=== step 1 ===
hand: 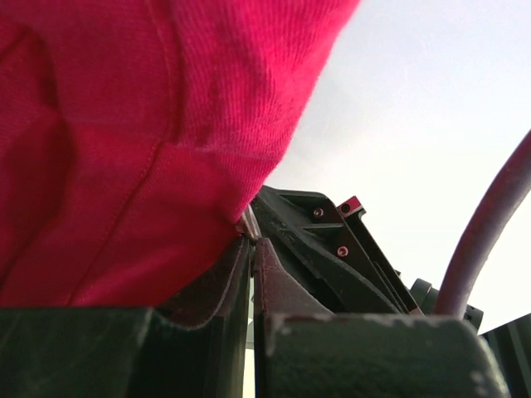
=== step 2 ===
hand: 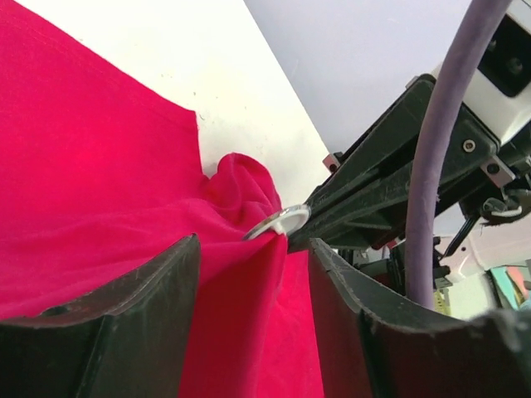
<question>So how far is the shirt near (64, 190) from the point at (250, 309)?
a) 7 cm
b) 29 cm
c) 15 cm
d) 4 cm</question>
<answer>c)</answer>
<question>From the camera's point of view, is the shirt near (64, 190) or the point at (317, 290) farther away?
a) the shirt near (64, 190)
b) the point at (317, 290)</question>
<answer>a)</answer>
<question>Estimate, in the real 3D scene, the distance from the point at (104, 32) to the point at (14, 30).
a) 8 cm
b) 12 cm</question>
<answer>a)</answer>
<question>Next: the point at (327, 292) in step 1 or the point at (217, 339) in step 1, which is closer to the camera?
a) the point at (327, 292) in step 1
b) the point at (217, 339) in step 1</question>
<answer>b)</answer>
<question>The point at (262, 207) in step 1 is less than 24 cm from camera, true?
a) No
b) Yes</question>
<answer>b)</answer>
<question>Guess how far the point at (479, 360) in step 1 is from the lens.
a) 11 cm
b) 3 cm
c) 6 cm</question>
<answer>b)</answer>
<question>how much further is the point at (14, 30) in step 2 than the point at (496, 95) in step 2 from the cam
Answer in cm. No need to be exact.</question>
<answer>4 cm.</answer>
